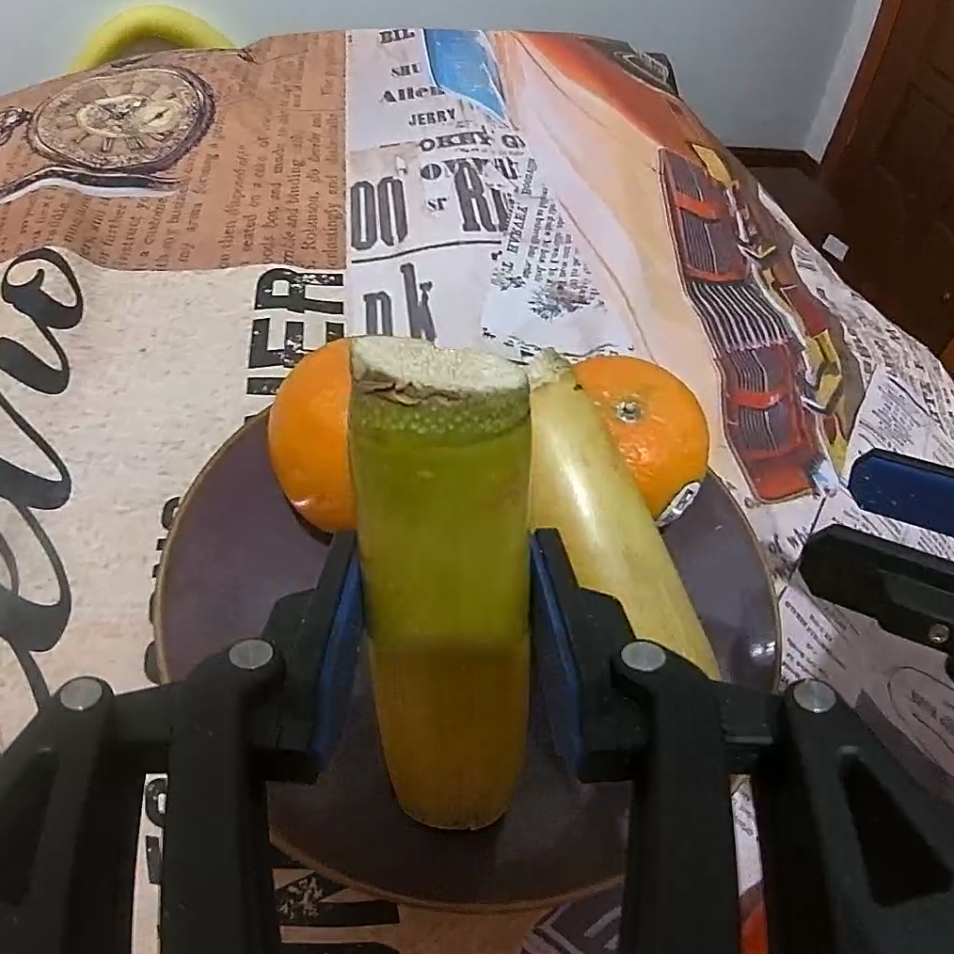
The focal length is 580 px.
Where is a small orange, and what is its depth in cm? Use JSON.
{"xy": [306, 422], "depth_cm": 15.9}
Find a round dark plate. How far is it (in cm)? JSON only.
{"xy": [238, 549], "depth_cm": 16.7}
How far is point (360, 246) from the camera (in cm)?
28.1
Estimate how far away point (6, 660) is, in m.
0.134
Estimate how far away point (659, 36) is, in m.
1.224
